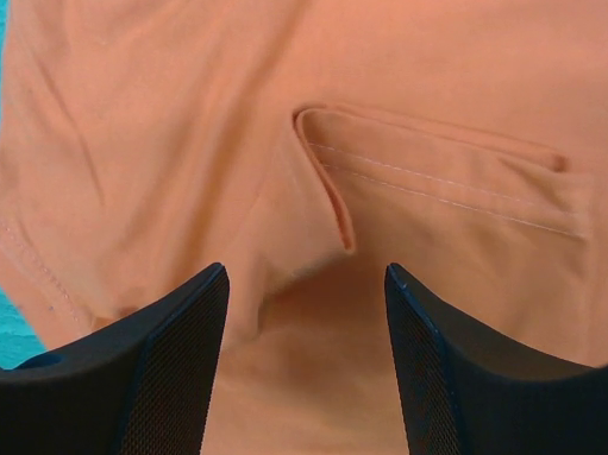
The distance between the lens and point 296,159 is 16.9 cm.
The distance between the lens and point 333,329 is 17.7 cm.
The distance between the lens and the orange cloth at 332,183 is 16.6 cm.
The distance between the lens and point 46,151 is 21.1 cm.
The distance between the lens and point 101,67 is 19.3 cm.
The distance between the lens and point 206,214 is 18.6 cm.
The range from the camera to point 55,96 is 20.5 cm.
In the real scene, point 131,269 and the orange cloth at 332,183 are separated by 9.7 cm, point to point.
